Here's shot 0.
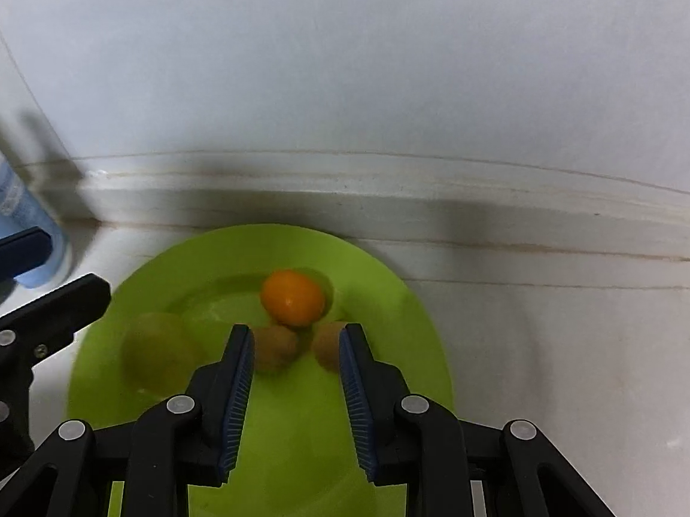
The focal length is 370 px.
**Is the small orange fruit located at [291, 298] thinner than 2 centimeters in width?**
No

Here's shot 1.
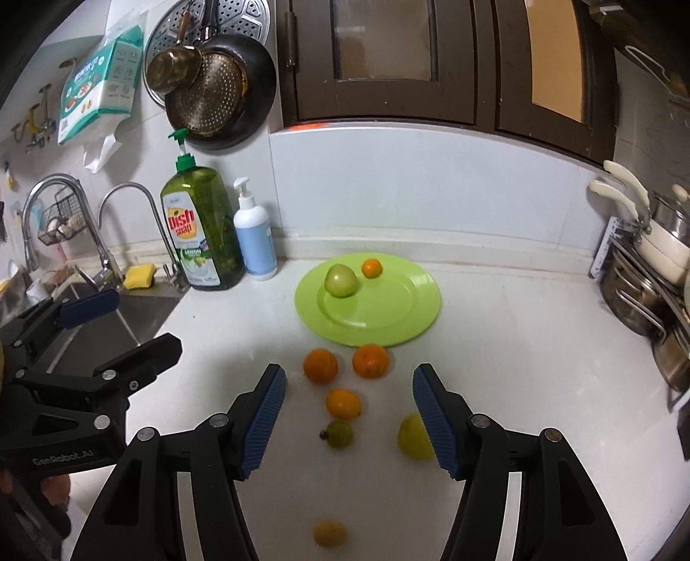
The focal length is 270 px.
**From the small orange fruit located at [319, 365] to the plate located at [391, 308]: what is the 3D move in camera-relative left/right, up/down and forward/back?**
Right 9.6 centimeters, up 5.7 centimeters, forward 10.7 centimeters

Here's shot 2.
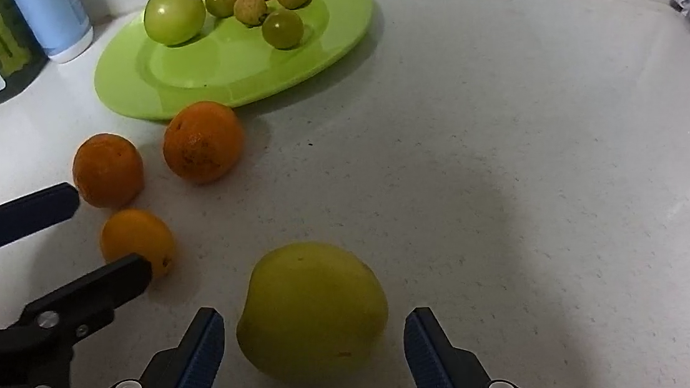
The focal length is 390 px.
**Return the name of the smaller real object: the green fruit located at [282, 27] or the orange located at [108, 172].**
The green fruit

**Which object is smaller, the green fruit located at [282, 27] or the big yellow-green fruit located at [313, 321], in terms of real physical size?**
The green fruit

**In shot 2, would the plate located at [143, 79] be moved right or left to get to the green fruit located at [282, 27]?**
Right

